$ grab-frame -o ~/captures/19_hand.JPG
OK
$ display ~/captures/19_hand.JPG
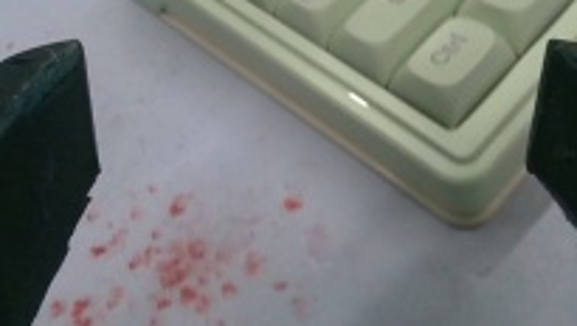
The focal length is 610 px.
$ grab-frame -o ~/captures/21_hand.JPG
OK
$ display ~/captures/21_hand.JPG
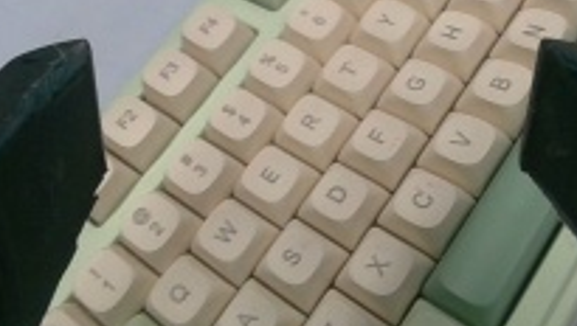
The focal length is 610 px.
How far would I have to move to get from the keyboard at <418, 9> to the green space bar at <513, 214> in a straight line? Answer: Around 2.7 inches.
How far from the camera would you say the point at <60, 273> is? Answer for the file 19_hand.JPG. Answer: Around 6.5 inches.
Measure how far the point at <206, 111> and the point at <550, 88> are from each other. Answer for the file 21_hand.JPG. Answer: Around 4.2 inches.
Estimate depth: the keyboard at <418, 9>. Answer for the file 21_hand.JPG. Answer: Around 7.0 inches.
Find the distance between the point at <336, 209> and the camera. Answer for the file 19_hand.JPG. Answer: Around 6.0 inches.
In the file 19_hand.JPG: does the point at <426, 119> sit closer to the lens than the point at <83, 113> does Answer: No.
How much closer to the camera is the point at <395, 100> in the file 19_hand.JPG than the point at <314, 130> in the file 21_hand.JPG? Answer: 1.2 inches.
